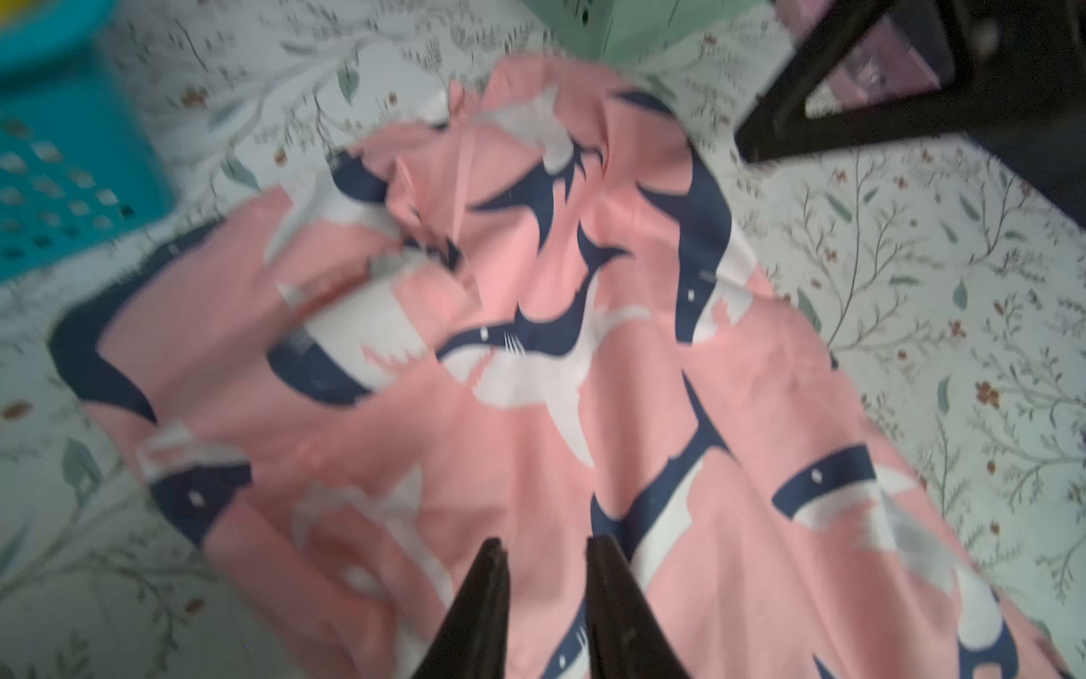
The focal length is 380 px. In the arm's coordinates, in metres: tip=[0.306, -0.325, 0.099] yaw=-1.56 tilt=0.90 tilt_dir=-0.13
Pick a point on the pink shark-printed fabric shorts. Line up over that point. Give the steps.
Pink shark-printed fabric shorts: at (481, 338)
Spot straight below the gripper: (514, 539)
Error right in the picture ≈ -0.019 m
Error up in the picture ≈ 0.084 m
Picture right, in the arm's axes = (cos(yaw), sin(yaw)) = (cos(-1.56), sin(-1.56)) = (0.011, -1.000)
Picture up, in the arm's axes = (-sin(yaw), cos(yaw)) = (1.000, 0.011)
Move = error right × picture right + error up × picture up = -0.019 × (0.011, -1.000) + 0.084 × (1.000, 0.011) = (0.084, 0.020) m
Goal = tip + move = (0.306, -0.325) + (0.084, 0.020) = (0.390, -0.305) m
Length of the move = √(0.084² + 0.020²) = 0.086 m
Already lined up (within 0.02 m)? 0.086 ≥ 0.02, so no
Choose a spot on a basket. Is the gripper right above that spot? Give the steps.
Basket: at (612, 31)
Spot straight below the gripper: (514, 539)
Error right in the picture ≈ 0.065 m
Error up in the picture ≈ 0.323 m
Picture right, in the arm's axes = (cos(yaw), sin(yaw)) = (cos(-1.56), sin(-1.56)) = (0.011, -1.000)
Picture up, in the arm's axes = (-sin(yaw), cos(yaw)) = (1.000, 0.011)
Move = error right × picture right + error up × picture up = 0.065 × (0.011, -1.000) + 0.323 × (1.000, 0.011) = (0.324, -0.061) m
Goal = tip + move = (0.306, -0.325) + (0.324, -0.061) = (0.630, -0.386) m
Length of the move = √(0.324² + (-0.061)²) = 0.330 m
Lined up (within 0.02 m)? 0.330 ≥ 0.02, so no
